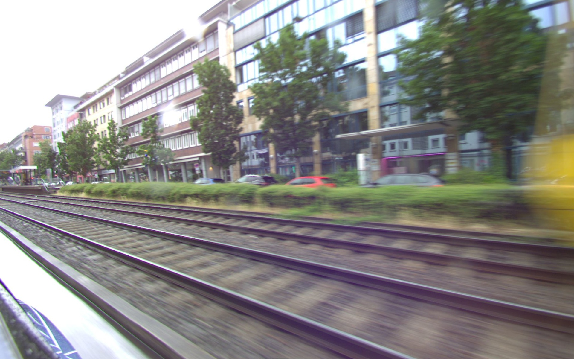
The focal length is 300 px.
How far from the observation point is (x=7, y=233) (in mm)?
8400

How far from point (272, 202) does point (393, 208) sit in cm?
485

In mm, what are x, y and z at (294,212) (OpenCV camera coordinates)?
(378, 1072, 9642)

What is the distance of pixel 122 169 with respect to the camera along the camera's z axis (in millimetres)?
47853

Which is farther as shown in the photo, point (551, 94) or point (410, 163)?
point (410, 163)

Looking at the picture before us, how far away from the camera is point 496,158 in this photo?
1341 centimetres

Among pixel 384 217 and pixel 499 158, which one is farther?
pixel 499 158

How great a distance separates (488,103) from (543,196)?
24.4 ft

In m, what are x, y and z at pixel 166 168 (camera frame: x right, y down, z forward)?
(-15.53, -1.33, 39.81)

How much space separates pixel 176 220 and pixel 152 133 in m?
27.5

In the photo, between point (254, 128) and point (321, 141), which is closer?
point (321, 141)

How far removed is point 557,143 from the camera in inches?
575

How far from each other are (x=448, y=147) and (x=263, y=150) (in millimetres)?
15502

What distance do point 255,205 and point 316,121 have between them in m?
13.1

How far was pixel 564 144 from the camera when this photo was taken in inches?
564

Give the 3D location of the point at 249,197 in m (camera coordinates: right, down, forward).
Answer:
(-1.40, 0.78, 12.66)

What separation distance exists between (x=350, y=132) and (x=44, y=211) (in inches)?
744

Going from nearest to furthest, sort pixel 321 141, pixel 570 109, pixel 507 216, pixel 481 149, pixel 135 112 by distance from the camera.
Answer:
pixel 507 216 → pixel 570 109 → pixel 481 149 → pixel 321 141 → pixel 135 112

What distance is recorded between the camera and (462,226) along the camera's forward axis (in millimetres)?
6788

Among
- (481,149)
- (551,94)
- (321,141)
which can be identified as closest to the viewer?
(551,94)

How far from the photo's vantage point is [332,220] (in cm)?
869

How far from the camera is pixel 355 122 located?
21765 mm

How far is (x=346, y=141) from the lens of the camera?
2224cm
